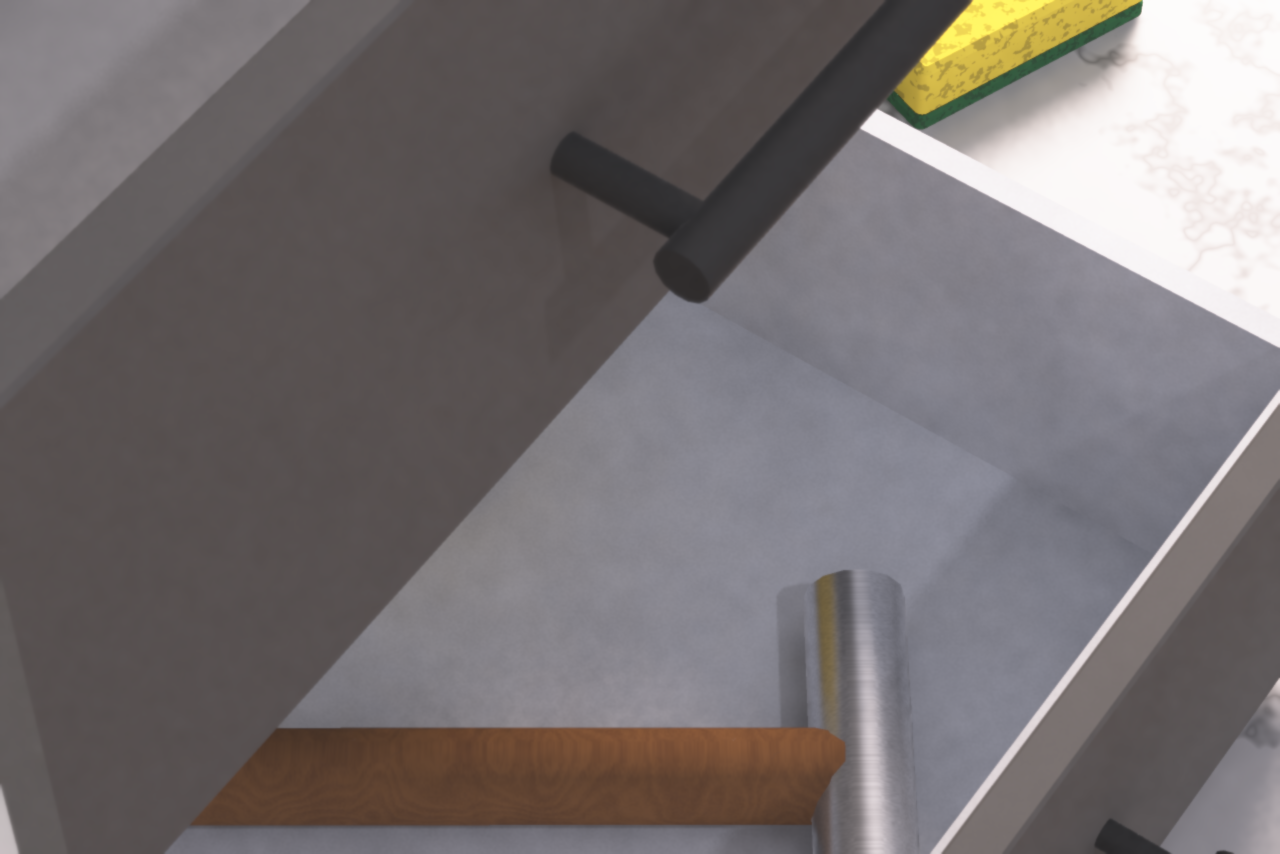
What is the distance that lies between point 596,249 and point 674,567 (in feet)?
1.23

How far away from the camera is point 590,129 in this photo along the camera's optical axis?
591 millimetres

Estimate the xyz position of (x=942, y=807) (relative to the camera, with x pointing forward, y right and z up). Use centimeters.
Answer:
(94.2, 7.8, -9.9)

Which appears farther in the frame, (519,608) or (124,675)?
(519,608)

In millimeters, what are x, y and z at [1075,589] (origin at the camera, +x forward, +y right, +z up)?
(983, 118, -44)

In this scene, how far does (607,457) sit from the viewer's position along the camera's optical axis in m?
1.01

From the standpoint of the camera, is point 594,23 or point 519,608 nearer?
point 594,23

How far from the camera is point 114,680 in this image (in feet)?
1.77

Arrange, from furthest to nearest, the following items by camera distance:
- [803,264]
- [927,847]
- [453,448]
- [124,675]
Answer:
1. [803,264]
2. [927,847]
3. [453,448]
4. [124,675]

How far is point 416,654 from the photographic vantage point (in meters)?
0.97

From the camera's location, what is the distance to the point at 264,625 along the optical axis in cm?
57.6

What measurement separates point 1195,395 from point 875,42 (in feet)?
1.17

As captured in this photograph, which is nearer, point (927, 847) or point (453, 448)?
point (453, 448)

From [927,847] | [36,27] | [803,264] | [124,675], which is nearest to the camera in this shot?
[124,675]

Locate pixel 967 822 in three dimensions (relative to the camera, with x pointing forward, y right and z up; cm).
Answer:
(78.6, 7.1, -8.6)

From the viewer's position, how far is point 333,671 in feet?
3.17

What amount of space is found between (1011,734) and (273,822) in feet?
0.64

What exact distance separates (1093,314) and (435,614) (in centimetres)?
19.4

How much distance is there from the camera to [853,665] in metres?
0.94

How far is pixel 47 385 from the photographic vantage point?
1.575ft

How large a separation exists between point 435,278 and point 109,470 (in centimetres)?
8.0

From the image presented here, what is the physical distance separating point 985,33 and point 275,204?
605mm

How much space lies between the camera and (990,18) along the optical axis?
1.09 m
